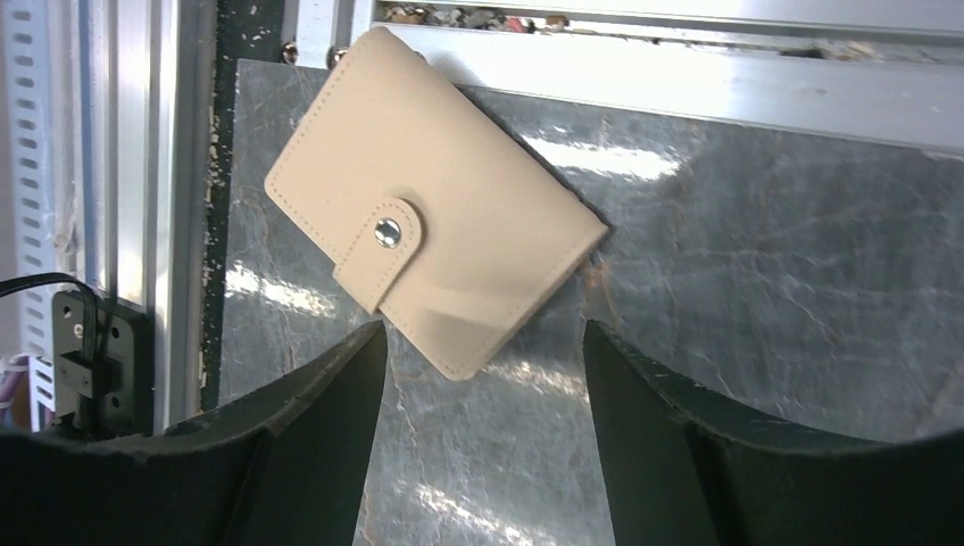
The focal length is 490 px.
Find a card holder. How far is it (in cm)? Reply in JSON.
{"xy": [450, 228], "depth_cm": 16.1}
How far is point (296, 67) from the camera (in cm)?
19.8
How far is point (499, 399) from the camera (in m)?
0.184
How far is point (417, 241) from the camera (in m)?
0.162
